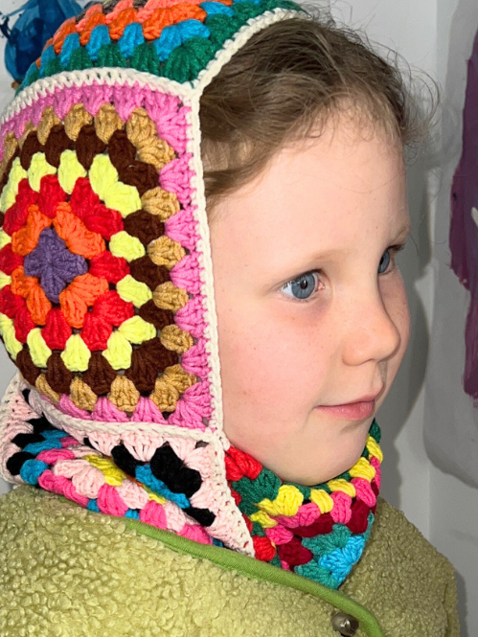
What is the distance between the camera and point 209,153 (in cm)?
72

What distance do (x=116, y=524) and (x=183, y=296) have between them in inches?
6.2

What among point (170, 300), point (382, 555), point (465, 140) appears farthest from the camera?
point (465, 140)

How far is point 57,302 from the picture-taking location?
2.41 ft

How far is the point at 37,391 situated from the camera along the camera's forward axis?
2.59ft

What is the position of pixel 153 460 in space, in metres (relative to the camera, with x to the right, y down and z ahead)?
(-0.06, 0.09, 0.73)

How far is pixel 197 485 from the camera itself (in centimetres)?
73

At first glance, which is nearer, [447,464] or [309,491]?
[309,491]

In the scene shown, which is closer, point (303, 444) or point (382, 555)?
point (303, 444)

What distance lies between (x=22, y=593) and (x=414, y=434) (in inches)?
29.3

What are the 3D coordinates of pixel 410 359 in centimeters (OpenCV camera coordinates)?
(21, 5, 133)

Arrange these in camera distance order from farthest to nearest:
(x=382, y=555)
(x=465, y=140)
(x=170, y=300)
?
(x=465, y=140)
(x=382, y=555)
(x=170, y=300)

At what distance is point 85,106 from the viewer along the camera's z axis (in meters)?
0.73

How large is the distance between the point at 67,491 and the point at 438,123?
0.69m

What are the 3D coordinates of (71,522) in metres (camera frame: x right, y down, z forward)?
(-0.11, 0.14, 0.73)

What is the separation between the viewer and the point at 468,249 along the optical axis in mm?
1206

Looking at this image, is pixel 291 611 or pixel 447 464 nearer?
pixel 291 611

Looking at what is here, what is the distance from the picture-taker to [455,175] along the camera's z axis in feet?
3.99

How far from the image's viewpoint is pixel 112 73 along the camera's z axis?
2.38 ft

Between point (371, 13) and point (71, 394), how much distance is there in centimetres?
70

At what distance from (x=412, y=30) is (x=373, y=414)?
61 centimetres

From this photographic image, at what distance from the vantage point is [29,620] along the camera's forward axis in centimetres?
68

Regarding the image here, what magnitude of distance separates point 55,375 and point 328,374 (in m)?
0.19
